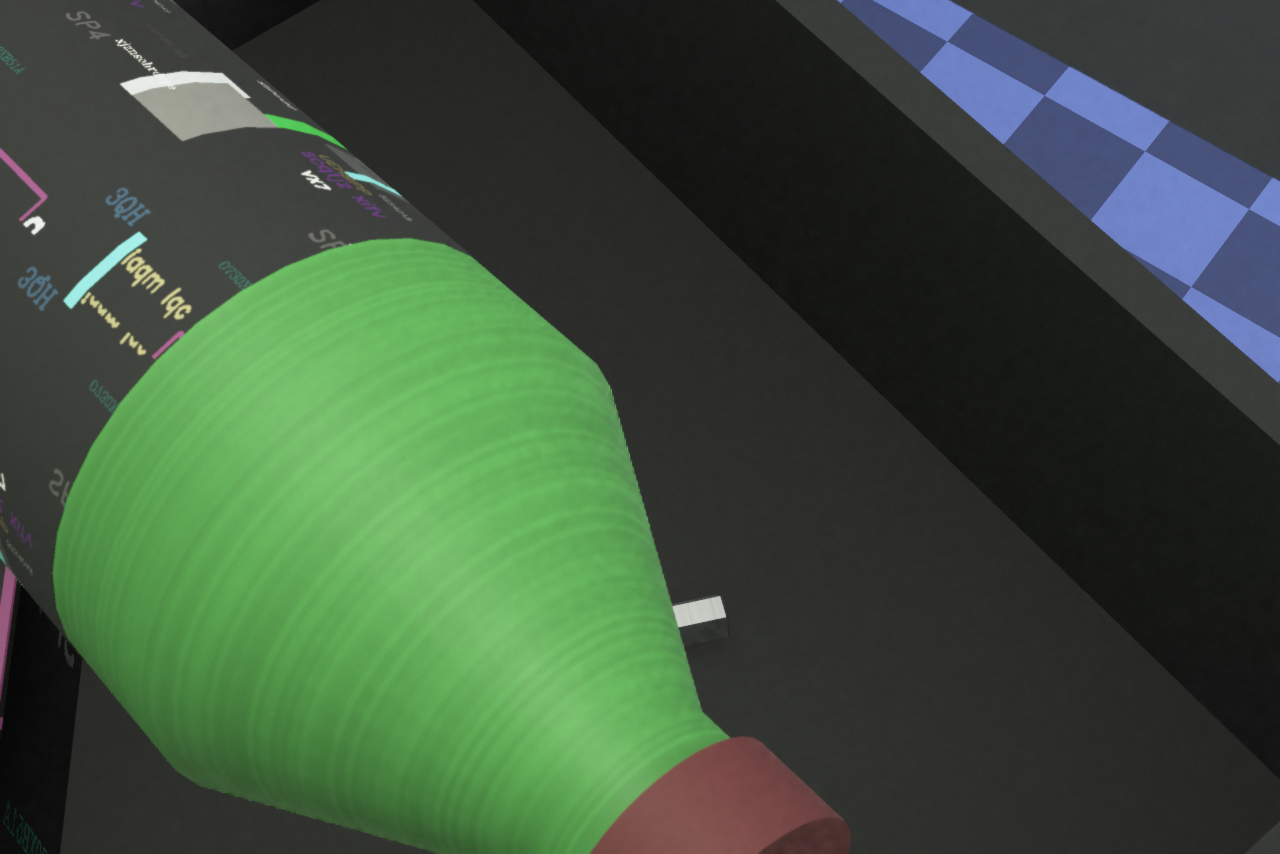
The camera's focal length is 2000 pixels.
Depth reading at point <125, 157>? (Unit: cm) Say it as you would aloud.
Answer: twenty-four centimetres
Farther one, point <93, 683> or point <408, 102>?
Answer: point <408, 102>
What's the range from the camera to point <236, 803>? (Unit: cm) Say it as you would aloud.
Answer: thirty-two centimetres
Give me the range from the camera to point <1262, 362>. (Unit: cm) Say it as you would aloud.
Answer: thirty-seven centimetres
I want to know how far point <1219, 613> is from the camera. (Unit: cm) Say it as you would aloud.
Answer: thirty-one centimetres
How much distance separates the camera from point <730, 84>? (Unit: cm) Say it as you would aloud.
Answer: thirty-four centimetres
